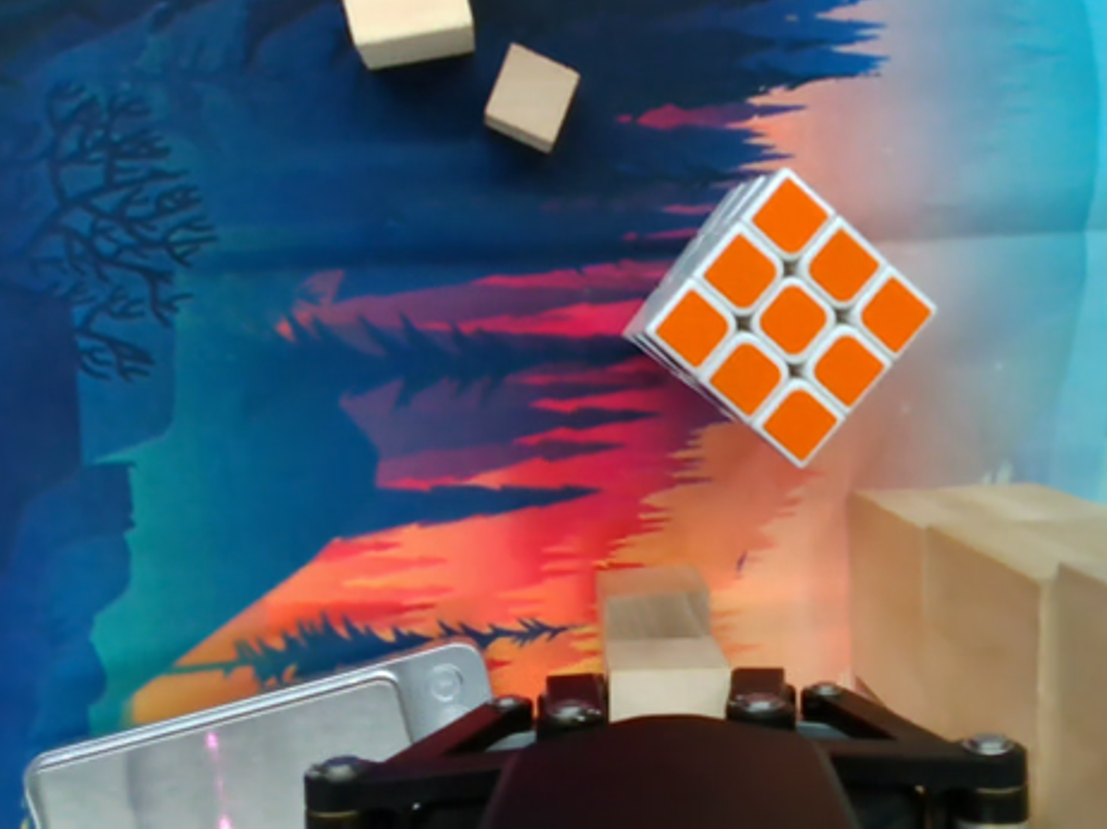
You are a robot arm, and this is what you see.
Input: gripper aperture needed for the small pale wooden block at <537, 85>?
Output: 0.8 inches.
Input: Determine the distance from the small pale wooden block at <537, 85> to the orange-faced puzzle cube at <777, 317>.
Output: 3.6 inches.
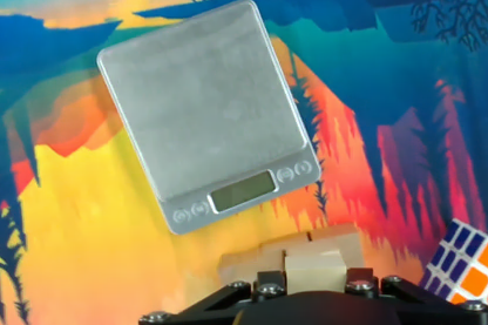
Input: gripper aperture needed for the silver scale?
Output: 4.1 inches.
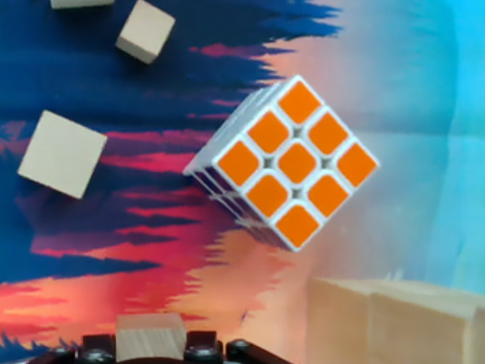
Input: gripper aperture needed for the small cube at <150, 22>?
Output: 0.8 inches.
